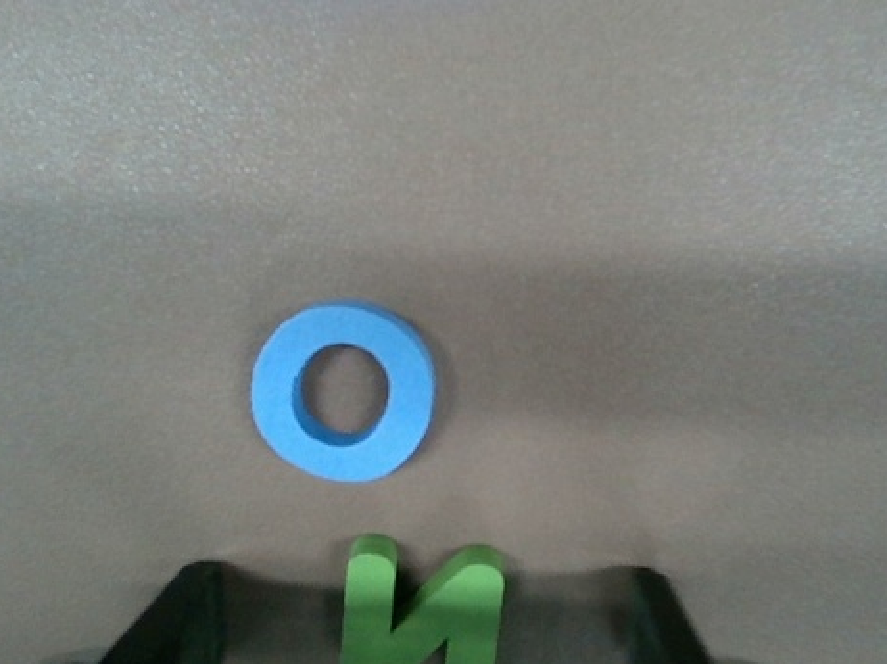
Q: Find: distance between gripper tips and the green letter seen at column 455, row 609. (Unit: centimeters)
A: 2.9 centimeters
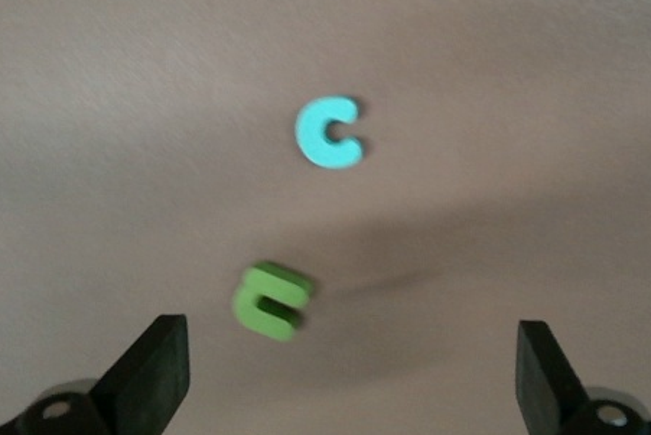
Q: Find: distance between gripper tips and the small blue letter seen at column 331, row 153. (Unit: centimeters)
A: 6.5 centimeters
